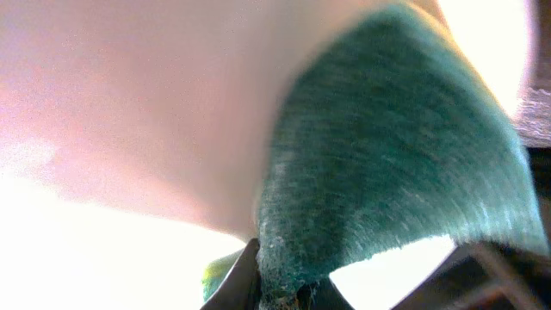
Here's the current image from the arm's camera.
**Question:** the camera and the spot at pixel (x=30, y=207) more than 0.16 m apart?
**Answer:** No.

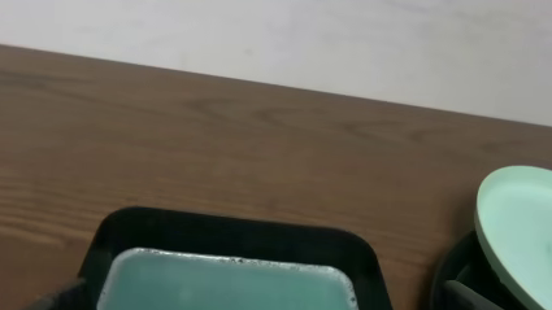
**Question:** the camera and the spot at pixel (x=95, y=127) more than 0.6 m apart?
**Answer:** No.

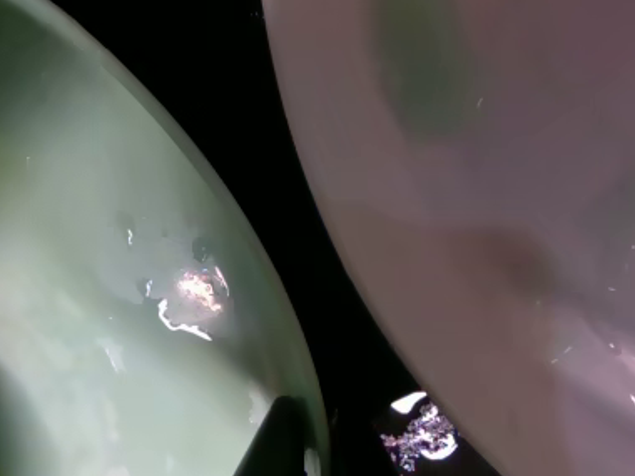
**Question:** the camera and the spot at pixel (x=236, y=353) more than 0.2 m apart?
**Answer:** No.

